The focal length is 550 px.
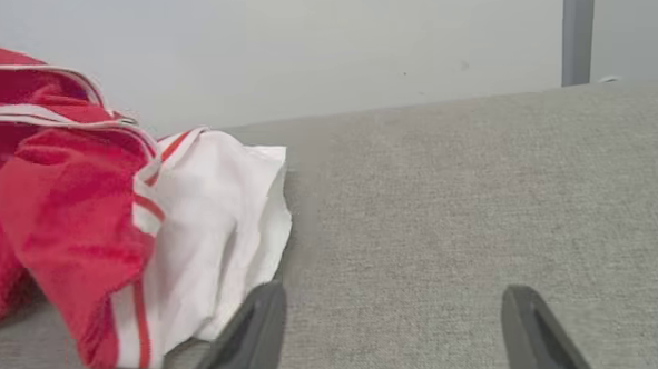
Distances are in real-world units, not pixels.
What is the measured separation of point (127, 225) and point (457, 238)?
0.439 feet

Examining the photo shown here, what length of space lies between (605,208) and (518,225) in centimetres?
4.1

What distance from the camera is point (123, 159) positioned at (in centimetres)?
23.5

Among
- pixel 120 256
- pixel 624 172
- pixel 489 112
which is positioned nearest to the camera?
pixel 120 256

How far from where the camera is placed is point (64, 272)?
0.197m

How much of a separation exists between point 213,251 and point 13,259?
0.086 m

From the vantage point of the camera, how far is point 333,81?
620mm

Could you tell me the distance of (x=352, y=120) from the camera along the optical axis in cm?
38.9

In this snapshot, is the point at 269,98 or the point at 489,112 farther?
the point at 269,98

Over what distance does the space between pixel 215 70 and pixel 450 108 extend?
332mm

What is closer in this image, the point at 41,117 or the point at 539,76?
the point at 41,117

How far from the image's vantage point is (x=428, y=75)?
0.603 metres

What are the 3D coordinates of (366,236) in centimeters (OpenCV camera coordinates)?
(1.7, 2.4, 25.4)

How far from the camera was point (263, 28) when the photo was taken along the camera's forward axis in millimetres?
598

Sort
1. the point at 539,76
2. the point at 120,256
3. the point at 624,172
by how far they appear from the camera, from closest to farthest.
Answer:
1. the point at 120,256
2. the point at 624,172
3. the point at 539,76

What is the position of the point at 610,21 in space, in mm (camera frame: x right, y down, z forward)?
(308, -180, 580)

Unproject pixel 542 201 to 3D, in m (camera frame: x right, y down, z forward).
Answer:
(0.101, 0.008, 0.252)

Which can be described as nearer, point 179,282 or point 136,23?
point 179,282

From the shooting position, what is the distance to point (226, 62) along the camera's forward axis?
62.3 centimetres

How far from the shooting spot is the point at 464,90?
0.606m

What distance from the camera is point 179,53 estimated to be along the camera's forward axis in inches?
24.53

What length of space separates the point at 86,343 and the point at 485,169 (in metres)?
0.200

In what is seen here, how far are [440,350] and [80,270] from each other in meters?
0.127
